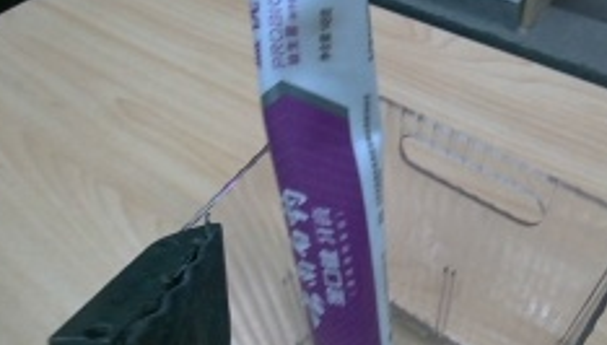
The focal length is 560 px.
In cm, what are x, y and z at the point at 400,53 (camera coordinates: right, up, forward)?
(6.9, 8.3, 39.7)

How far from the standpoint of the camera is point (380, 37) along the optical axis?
0.412 meters

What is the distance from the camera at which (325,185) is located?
7.00 inches

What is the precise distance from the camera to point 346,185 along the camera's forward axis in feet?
0.589

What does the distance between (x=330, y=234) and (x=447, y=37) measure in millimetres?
269

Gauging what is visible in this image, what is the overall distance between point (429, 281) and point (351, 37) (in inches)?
4.35

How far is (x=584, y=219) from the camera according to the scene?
15.1cm

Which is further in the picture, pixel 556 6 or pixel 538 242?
pixel 556 6

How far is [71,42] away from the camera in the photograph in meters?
0.446

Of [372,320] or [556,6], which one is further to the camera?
[556,6]

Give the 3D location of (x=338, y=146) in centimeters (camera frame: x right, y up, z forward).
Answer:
(1.2, 0.8, 17.8)

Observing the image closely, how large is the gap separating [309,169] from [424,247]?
6.7 centimetres

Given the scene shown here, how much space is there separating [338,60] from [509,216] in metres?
0.072

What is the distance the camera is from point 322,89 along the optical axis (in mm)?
172

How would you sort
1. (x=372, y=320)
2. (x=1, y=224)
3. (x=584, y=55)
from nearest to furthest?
(x=372, y=320)
(x=1, y=224)
(x=584, y=55)

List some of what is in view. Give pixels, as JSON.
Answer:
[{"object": "clear plastic box", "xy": [512, 299]}]

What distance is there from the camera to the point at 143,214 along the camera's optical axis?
320 millimetres

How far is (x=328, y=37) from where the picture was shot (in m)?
0.164
